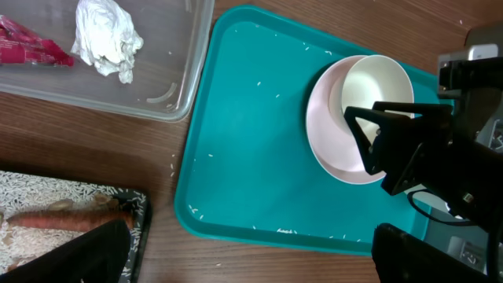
<question>If the red wrapper were shoved to the right across the picture, would it head toward the middle or the edge?</question>
<answer>The middle</answer>
<question>If the white tissue slid straight toward the gripper, which way would it move across this image, left or right?</question>
<answer>Right</answer>
<question>Suppose a caption reads 'the red wrapper appears on the right side of the white tissue'. Is the caption correct?</question>
<answer>No</answer>
